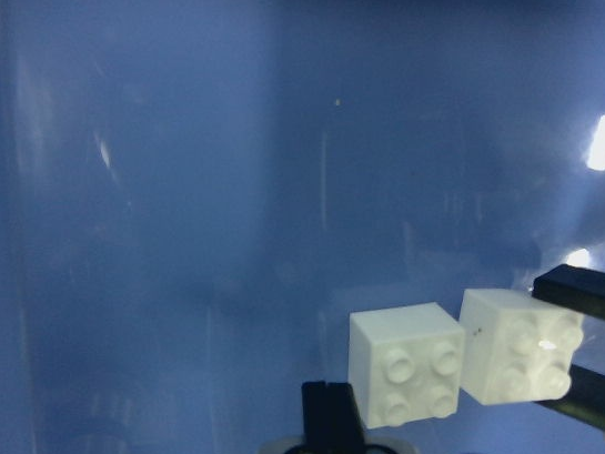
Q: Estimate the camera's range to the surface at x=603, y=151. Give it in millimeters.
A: 179 mm.
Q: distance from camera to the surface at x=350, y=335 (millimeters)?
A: 171 mm.
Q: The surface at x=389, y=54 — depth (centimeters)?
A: 14.9 cm.
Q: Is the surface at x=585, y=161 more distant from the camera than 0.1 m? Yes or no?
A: Yes.
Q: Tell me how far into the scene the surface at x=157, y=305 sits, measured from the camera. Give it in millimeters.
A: 153 mm.
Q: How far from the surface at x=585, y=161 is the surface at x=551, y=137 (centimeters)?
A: 1.8 cm.
